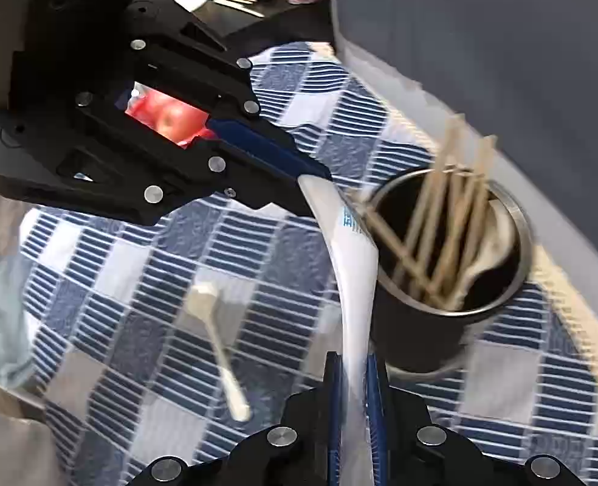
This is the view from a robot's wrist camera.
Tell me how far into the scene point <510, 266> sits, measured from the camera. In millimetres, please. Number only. 196
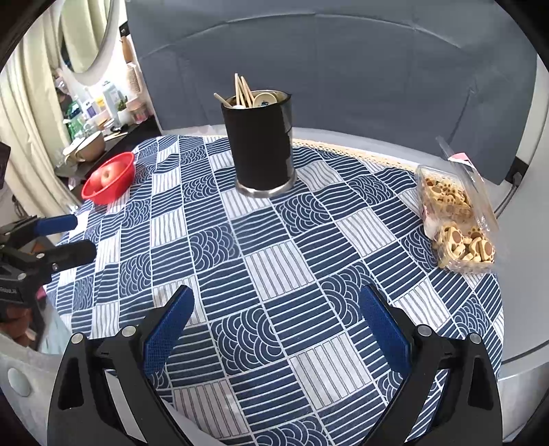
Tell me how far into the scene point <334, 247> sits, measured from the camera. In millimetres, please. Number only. 288
